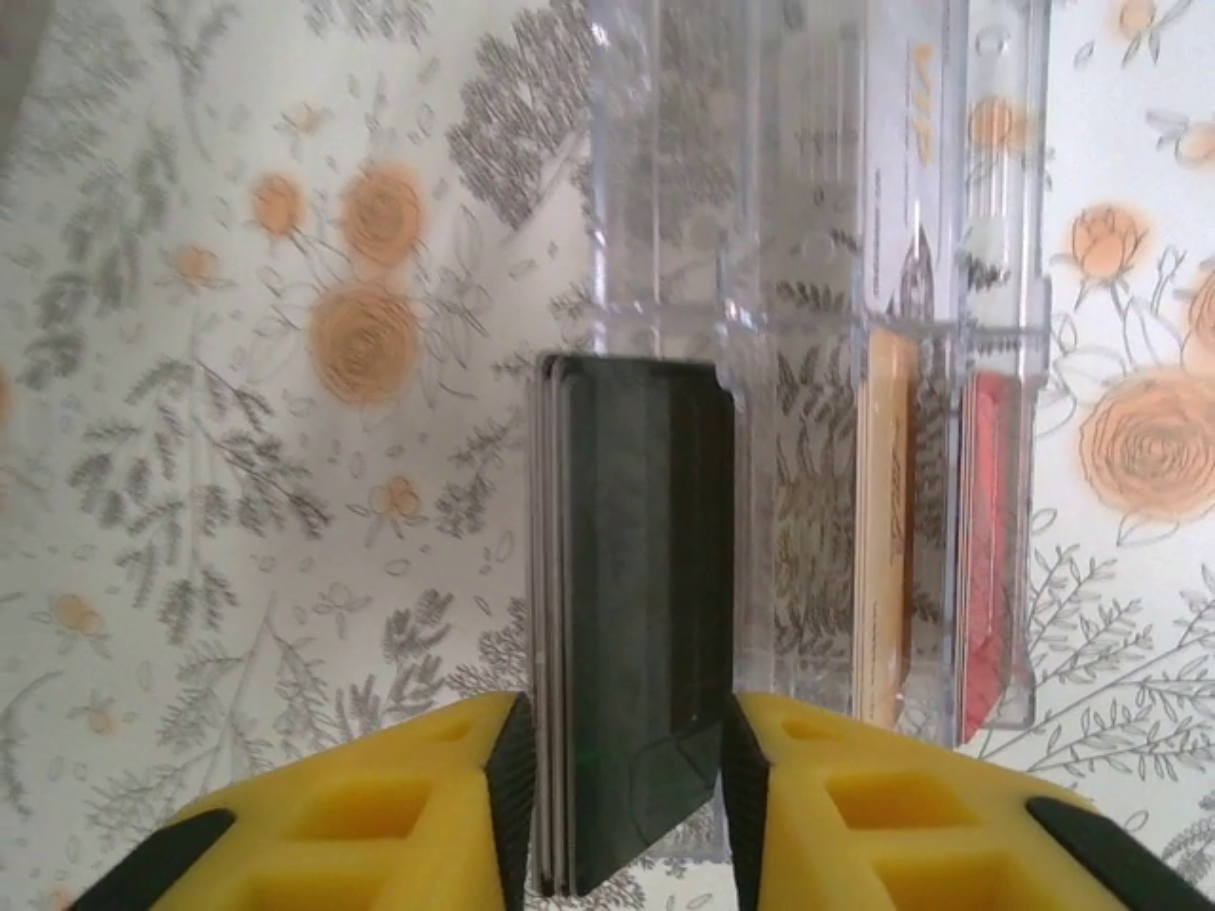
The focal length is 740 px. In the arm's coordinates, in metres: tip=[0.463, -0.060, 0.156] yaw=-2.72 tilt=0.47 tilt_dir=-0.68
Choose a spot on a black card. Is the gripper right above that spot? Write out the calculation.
Black card: pixel (636, 572)
Where the gripper would land: (672, 648)
Gap right in the image ≈ -0.005 m
Gap up in the image ≈ 0.013 m
Image right, in the arm's axes = (cos(yaw), sin(yaw)) = (cos(-2.72), sin(-2.72)) = (-0.912, -0.409)
Image up, in the arm's axes = (-sin(yaw), cos(yaw)) = (0.409, -0.912)
Move = gap right × image right + gap up × image up = -0.005 × (-0.912, -0.409) + 0.013 × (0.409, -0.912) = (0.010, -0.010) m
Goal = tip + move = (0.463, -0.060) + (0.010, -0.010) = (0.473, -0.070) m
Distance to move = √(0.010² + (-0.010)²) = 0.014 m
Lined up (within 0.02 m)? 0.014 < 0.02, so yes
